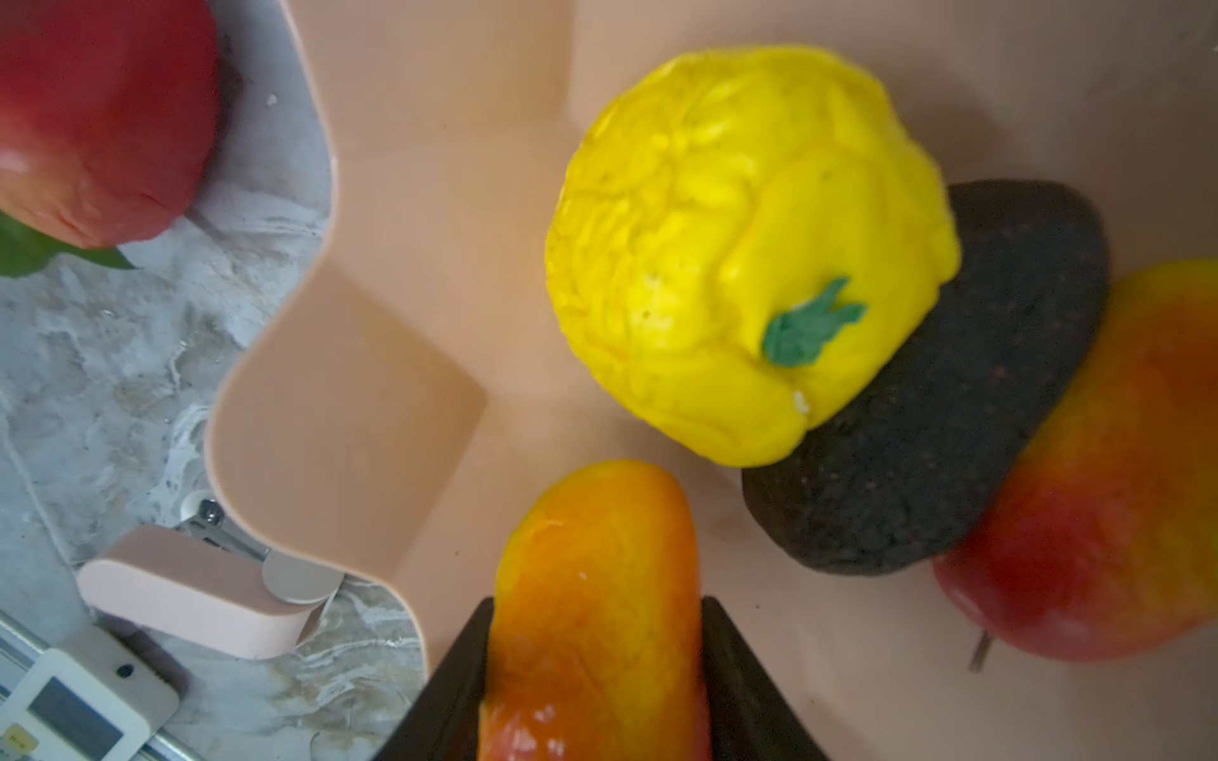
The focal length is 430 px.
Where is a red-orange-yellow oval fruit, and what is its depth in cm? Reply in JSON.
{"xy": [594, 651], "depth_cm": 7.1}
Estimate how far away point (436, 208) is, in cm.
9.1
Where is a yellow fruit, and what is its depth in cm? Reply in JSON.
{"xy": [755, 191], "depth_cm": 5.2}
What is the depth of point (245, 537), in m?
0.156
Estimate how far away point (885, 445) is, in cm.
8.0
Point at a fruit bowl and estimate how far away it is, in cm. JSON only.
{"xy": [412, 403], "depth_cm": 10.1}
